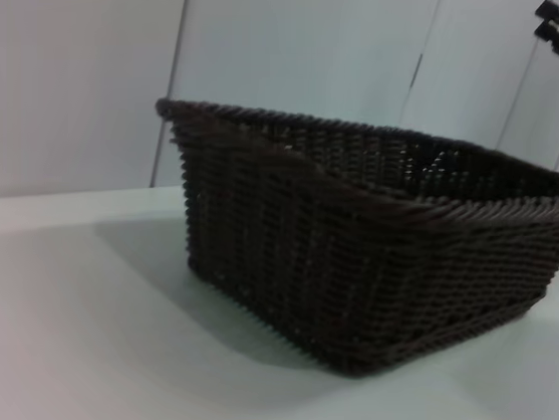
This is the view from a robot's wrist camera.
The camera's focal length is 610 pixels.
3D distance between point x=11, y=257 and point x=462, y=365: 377mm.
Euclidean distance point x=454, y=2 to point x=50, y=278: 730mm.
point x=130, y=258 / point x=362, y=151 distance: 288mm.
